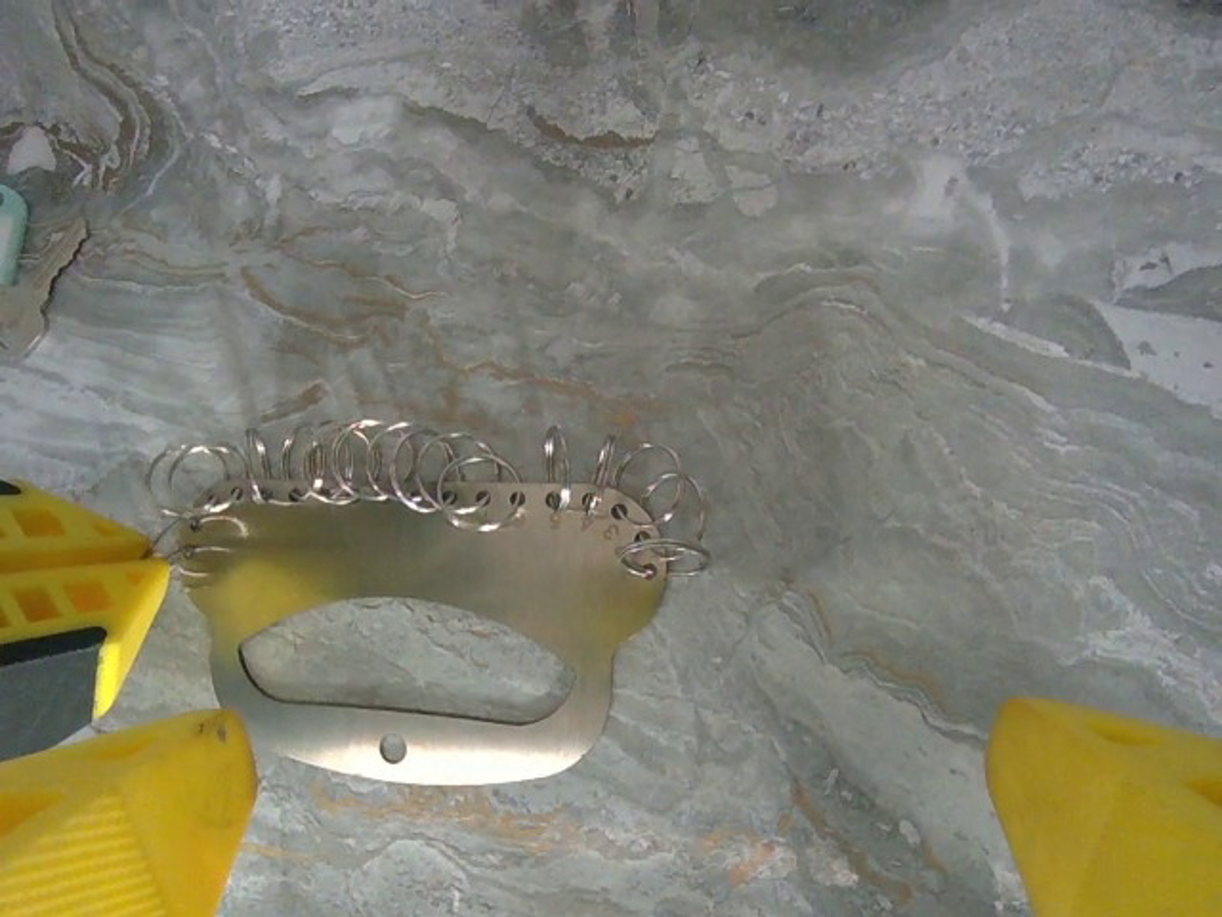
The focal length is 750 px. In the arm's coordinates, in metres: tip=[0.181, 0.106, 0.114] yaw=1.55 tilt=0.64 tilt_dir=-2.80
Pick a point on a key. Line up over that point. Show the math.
Key: at (23, 300)
Going straight down, the gripper lands at: (720, 655)
Gap right in the image ≈ -0.234 m
Gap up in the image ≈ 0.117 m
Image right, in the arm's axes = (cos(yaw), sin(yaw)) = (cos(1.55), sin(1.55)) = (0.021, 1.000)
Image up, in the arm's axes = (-sin(yaw), cos(yaw)) = (-1.000, 0.021)
Move = gap right * image right + gap up * image up = -0.234 * (0.021, 1.000) + 0.117 * (-1.000, 0.021) = (-0.122, -0.232) m
Goal = tip + move = (0.181, 0.106) + (-0.122, -0.232) = (0.059, -0.126) m
Distance to move = sqrt((-0.122)^2 + (-0.232)^2) = 0.262 m
Lined up before moving (within 0.02 m)? 0.262 >= 0.02, so no
